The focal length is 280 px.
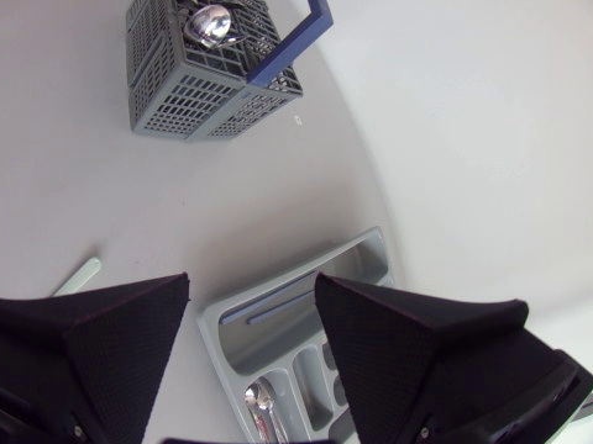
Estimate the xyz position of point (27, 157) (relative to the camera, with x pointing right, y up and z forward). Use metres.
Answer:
(-0.228, 0.054, 0.154)

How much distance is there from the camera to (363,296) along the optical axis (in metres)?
0.077

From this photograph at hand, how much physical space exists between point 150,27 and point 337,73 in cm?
61.3

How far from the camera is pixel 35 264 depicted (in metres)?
0.149

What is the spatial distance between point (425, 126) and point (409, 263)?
35.6cm

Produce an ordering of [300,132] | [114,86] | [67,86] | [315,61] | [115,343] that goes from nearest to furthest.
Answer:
[115,343] < [67,86] < [114,86] < [300,132] < [315,61]

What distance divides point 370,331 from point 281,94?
9.47 inches

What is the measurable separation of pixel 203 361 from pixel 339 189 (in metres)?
0.391

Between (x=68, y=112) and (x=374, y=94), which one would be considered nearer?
(x=68, y=112)

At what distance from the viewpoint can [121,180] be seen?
22.6 cm

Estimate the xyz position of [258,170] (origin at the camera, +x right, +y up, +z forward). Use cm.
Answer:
(-5.0, 6.9, 37.4)

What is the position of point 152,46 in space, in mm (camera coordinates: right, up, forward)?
(-122, 156, 188)

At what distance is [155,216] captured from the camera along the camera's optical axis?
0.809ft

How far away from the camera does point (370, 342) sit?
73 mm

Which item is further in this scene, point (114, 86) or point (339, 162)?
point (339, 162)

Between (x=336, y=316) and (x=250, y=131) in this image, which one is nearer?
(x=336, y=316)

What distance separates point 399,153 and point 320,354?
539mm

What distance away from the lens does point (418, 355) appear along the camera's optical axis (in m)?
0.052

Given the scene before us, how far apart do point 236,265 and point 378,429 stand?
261 mm

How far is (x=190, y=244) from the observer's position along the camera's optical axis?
27.0cm

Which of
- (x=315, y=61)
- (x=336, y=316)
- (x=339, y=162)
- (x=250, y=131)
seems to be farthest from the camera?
(x=315, y=61)

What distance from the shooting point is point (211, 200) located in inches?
11.96

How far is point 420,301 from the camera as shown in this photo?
2.65 inches
